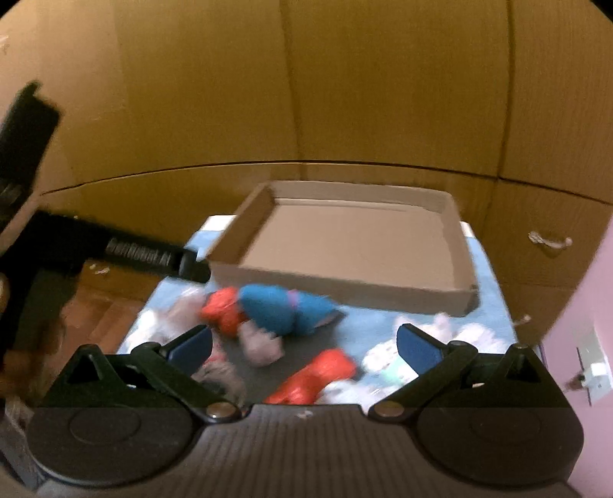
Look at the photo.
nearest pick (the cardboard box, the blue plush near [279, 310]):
The blue plush
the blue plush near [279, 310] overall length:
0.094 metres
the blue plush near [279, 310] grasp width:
0.046 metres
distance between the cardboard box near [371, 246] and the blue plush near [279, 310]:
0.188 metres
